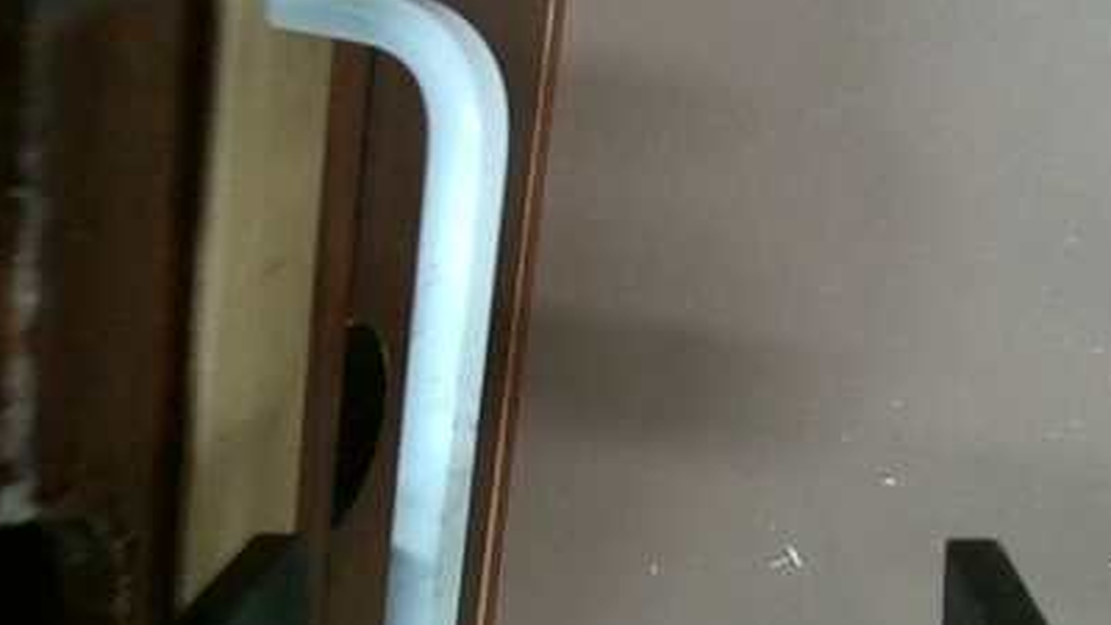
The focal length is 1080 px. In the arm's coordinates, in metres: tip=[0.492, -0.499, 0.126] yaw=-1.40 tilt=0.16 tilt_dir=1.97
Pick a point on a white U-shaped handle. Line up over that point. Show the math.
White U-shaped handle: pixel (443, 398)
Going straight down, the gripper lands at: (732, 355)
Gap right in the image ≈ -0.021 m
Gap up in the image ≈ 0.035 m, after correcting for the viewing angle (in raw pixels, the point is below the landing spot)
Image right, in the arm's axes = (cos(yaw), sin(yaw)) = (cos(-1.40), sin(-1.40)) = (0.170, -0.985)
Image up, in the arm's axes = (-sin(yaw), cos(yaw)) = (0.985, 0.170)
Move = gap right × image right + gap up × image up = -0.021 × (0.170, -0.985) + 0.035 × (0.985, 0.170) = (0.031, 0.027) m
Target = tip + move = (0.492, -0.499) + (0.031, 0.027) = (0.523, -0.472) m
Length of the move = √(0.031² + 0.027²) = 0.041 m
Lined up already (within 0.02 m)? 0.041 ≥ 0.02, so no
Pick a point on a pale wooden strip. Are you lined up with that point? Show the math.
Pale wooden strip: pixel (265, 204)
Going straight down, the gripper lands at: (732, 355)
Gap right in the image ≈ -0.043 m
Gap up in the image ≈ 0.062 m
Image right, in the arm's axes = (cos(yaw), sin(yaw)) = (cos(-1.40), sin(-1.40)) = (0.170, -0.985)
Image up, in the arm's axes = (-sin(yaw), cos(yaw)) = (0.985, 0.170)
Move = gap right × image right + gap up × image up = -0.043 × (0.170, -0.985) + 0.062 × (0.985, 0.170) = (0.054, 0.053) m
Target = tip + move = (0.492, -0.499) + (0.054, 0.053) = (0.546, -0.446) m
Length of the move = √(0.054² + 0.053²) = 0.076 m
Lined up (within 0.02 m)? 0.076 ≥ 0.02, so no
